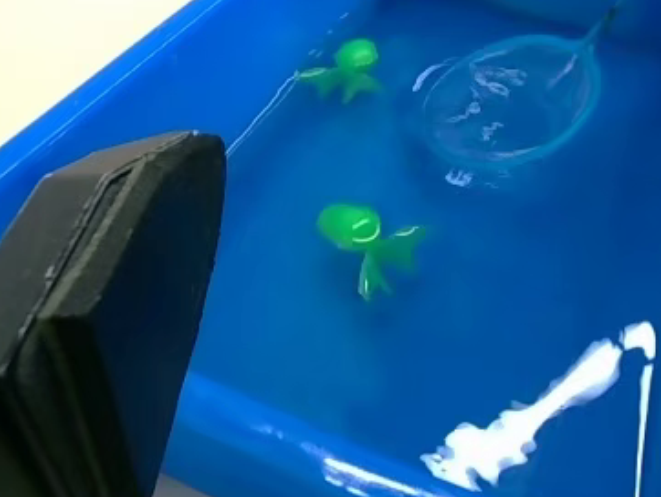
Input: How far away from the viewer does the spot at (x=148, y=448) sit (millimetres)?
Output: 75
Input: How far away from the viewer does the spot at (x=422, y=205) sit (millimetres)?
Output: 251
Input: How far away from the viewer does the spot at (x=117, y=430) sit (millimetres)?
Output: 68
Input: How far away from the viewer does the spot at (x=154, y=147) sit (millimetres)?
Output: 81
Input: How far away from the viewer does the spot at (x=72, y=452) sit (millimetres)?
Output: 66
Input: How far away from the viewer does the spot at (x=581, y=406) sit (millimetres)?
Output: 200
